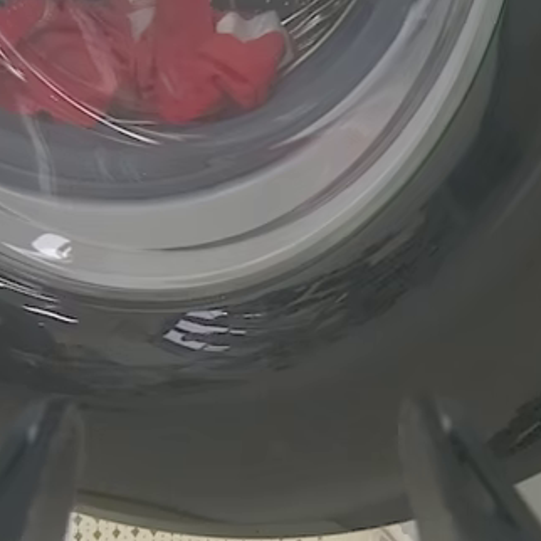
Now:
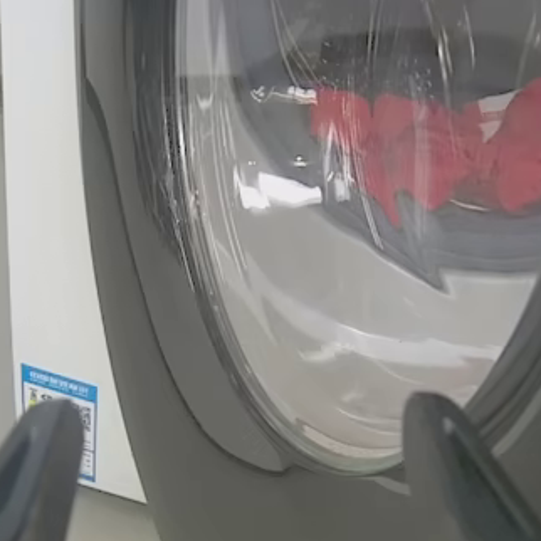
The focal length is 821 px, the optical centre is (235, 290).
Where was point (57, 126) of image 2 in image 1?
out of view
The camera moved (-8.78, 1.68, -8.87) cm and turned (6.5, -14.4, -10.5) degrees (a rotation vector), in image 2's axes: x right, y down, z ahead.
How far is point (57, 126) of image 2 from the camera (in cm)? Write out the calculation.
Same point in image 1: out of view, so can't triangulate
Depth by eye ≈ 52.1 cm
